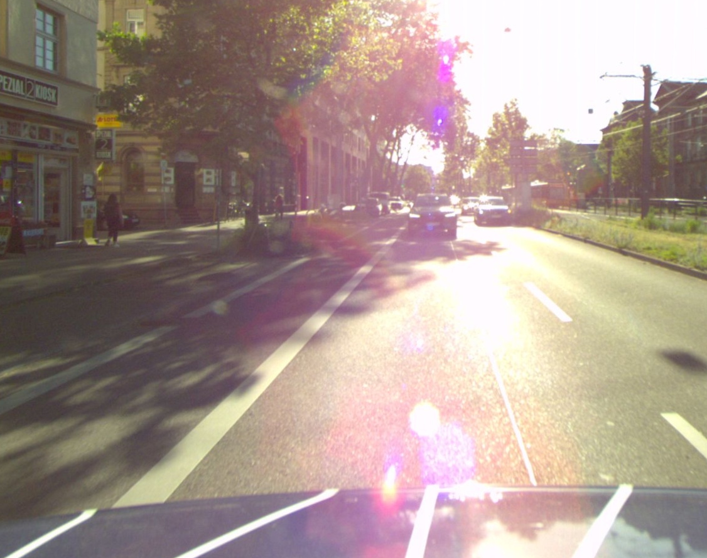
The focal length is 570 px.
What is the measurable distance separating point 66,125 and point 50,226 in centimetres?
315

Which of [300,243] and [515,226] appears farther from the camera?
[515,226]

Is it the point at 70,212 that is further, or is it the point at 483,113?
the point at 483,113

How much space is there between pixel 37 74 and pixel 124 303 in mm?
9851

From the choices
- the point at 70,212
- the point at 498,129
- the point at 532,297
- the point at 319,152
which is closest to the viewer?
the point at 532,297

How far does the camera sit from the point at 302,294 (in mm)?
10593

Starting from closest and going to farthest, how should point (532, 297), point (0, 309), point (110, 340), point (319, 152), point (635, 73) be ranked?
point (110, 340)
point (532, 297)
point (0, 309)
point (635, 73)
point (319, 152)

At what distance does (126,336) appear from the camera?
808 centimetres

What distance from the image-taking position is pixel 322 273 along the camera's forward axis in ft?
43.5

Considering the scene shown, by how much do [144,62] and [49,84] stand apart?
4.00 metres

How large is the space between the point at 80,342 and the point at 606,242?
13.0 meters

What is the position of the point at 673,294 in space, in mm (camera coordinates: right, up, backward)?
(4919, -260, -8204)

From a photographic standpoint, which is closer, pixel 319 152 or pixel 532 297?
pixel 532 297

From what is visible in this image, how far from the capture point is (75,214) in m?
18.6

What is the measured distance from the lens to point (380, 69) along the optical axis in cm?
1549

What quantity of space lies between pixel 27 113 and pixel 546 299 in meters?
14.5

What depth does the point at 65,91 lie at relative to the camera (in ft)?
57.7

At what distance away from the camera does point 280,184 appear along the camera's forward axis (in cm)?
4647

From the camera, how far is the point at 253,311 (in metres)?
9.33

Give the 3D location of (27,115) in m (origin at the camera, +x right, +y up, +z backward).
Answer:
(-8.45, 4.43, -16.11)

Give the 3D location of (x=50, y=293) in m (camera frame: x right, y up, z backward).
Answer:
(-5.07, -0.16, -10.85)

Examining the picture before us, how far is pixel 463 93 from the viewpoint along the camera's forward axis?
1997 inches

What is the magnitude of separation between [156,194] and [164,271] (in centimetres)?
1966
